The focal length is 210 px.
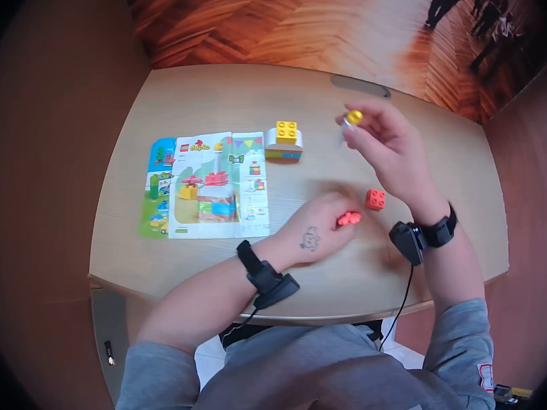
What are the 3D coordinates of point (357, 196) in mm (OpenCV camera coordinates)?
(155, -16, 366)

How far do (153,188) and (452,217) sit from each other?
19.08 inches

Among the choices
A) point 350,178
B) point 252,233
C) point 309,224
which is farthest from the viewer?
point 350,178

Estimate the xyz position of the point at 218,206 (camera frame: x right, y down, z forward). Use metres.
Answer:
(-0.094, 0.002, 0.349)

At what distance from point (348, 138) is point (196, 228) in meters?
0.27

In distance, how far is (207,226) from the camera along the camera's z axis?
341 mm

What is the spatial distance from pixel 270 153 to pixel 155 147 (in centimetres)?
24.0

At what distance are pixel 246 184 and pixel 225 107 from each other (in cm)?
18.9

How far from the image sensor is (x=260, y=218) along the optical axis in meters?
0.35

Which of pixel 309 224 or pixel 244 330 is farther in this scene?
pixel 244 330

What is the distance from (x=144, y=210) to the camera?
1.112 feet

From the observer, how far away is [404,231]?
22.8cm

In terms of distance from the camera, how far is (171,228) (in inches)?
13.24

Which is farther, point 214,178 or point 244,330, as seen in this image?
point 244,330

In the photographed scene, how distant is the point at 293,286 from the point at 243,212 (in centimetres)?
14.4

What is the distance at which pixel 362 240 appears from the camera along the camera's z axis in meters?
0.34

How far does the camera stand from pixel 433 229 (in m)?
0.20

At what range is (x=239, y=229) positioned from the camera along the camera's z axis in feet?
1.12

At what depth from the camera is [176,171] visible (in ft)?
1.18

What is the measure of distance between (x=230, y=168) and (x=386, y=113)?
10.72 inches

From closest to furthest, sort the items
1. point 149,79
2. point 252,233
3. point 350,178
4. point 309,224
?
point 309,224, point 252,233, point 350,178, point 149,79

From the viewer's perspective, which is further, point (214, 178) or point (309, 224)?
point (214, 178)

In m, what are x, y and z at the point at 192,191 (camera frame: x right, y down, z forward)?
(-0.143, -0.023, 0.353)
